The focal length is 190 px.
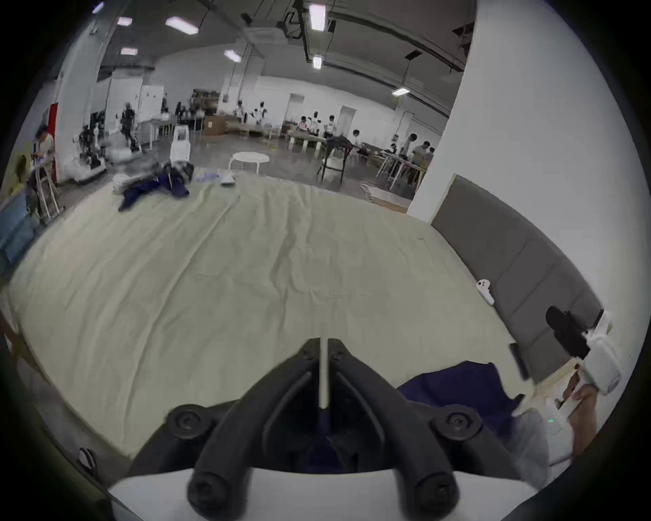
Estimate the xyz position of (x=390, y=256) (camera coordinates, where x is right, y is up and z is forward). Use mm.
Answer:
(221, 17, 639)

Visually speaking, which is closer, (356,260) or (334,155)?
(356,260)

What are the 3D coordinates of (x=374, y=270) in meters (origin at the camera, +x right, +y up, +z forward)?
(0.139, -0.028, 0.543)

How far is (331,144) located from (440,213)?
7.377ft

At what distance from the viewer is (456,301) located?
0.558 metres

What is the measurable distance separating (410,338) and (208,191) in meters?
0.841

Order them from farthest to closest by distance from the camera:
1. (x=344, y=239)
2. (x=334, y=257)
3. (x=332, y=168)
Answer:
(x=332, y=168) → (x=344, y=239) → (x=334, y=257)

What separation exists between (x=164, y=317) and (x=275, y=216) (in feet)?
1.501

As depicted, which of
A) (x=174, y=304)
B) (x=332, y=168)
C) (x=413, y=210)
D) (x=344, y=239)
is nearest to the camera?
(x=174, y=304)

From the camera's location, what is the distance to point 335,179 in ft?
10.115

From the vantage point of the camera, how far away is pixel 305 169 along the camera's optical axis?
337.4 cm

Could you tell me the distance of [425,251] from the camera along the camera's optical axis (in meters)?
0.769

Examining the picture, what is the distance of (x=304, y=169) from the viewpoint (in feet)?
11.163

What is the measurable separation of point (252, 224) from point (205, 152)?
3895 millimetres

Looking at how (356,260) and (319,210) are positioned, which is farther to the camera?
(319,210)

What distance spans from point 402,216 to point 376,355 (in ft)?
3.057

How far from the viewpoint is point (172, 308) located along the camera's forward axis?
0.897 feet

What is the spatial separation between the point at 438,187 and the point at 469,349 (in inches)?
49.36

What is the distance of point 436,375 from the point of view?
0.318 meters

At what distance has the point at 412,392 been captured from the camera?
281 millimetres

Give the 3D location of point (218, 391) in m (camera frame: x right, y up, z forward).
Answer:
(-0.153, -0.187, 0.207)

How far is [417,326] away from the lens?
42.2cm

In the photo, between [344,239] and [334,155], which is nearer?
[344,239]
